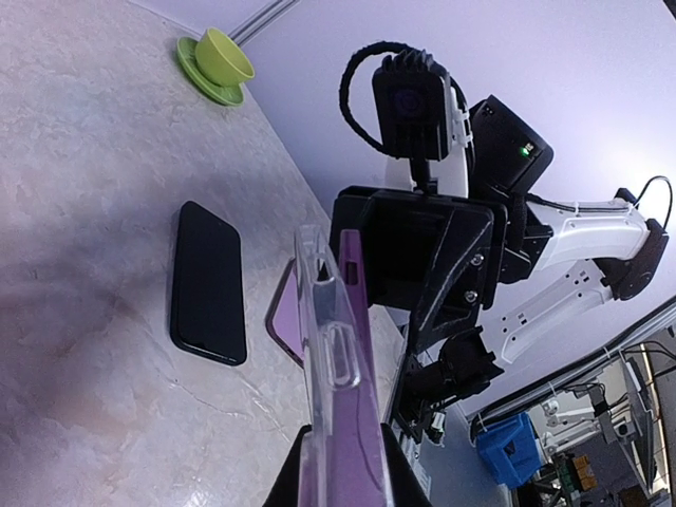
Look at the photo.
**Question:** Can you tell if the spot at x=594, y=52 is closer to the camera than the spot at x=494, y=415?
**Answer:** Yes.

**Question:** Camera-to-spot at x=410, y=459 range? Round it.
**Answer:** Approximately 43 centimetres.

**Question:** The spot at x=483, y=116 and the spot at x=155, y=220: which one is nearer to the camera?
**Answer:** The spot at x=483, y=116.

